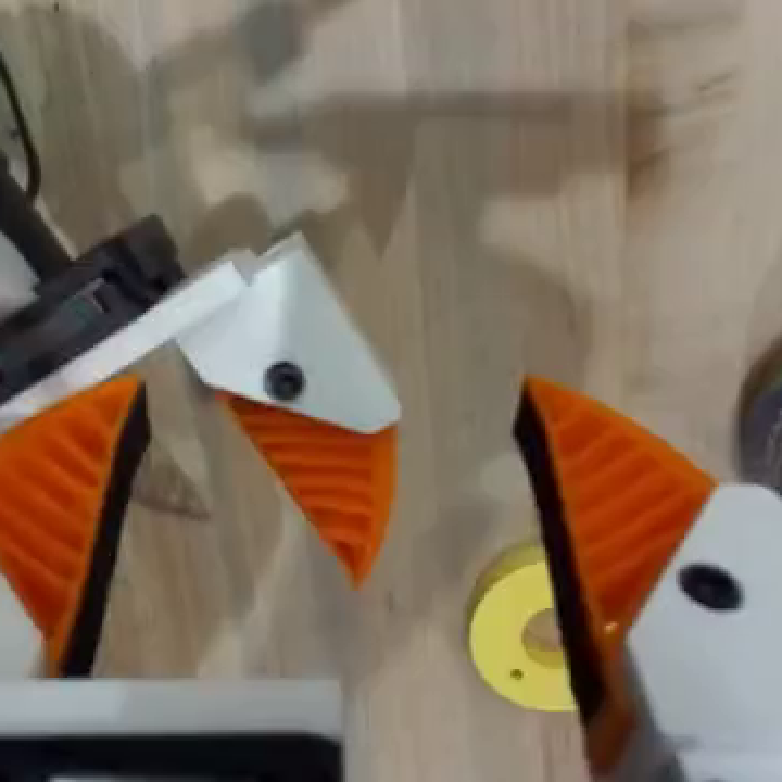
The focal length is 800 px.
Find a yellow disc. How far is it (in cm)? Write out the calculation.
Pixel: (522, 665)
Edges: (499, 560), (528, 707)
Size in the image = √((528 - 499)² + (707 - 560)²) = 150 px
Actual size ≈ 8.1 cm
Depth = focal length · actual size / size in the image = 800 · 8.1 / 150 = 43.2 cm
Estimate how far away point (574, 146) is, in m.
0.346
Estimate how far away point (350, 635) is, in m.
0.429
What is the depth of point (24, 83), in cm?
35.9
